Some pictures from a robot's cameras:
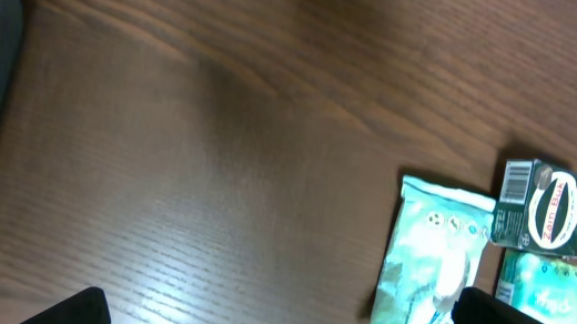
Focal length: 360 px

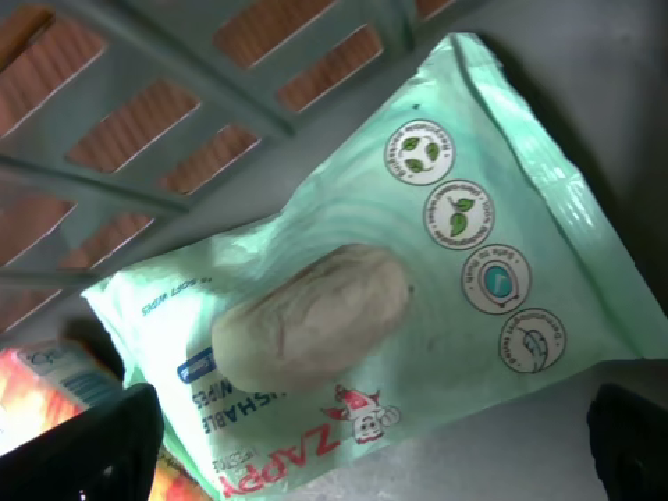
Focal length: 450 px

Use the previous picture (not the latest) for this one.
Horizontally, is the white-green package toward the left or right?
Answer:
right
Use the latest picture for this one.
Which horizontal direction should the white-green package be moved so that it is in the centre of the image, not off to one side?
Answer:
left
